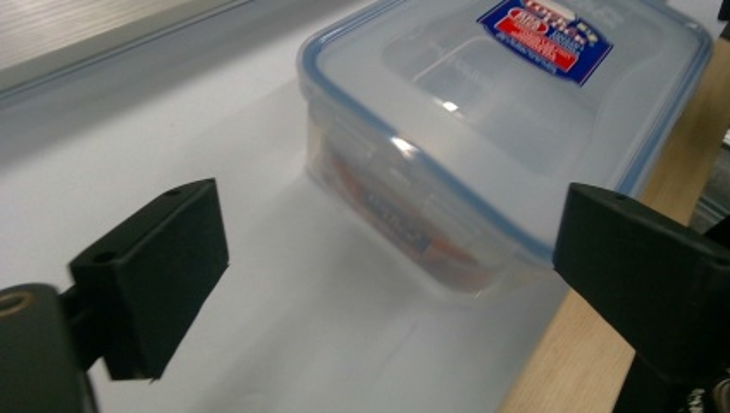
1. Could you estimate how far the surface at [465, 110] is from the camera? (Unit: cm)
It's roughly 14.1 centimeters from the lens.
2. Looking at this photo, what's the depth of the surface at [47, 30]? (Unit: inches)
I'd estimate 7.4 inches.
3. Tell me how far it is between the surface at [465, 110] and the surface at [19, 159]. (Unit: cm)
19.6 centimeters
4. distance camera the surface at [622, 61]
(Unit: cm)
Around 16.9 centimeters.
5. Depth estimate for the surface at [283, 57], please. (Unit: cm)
The camera is 23.1 centimeters from the surface at [283, 57].
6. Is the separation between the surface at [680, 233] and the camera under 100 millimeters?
yep
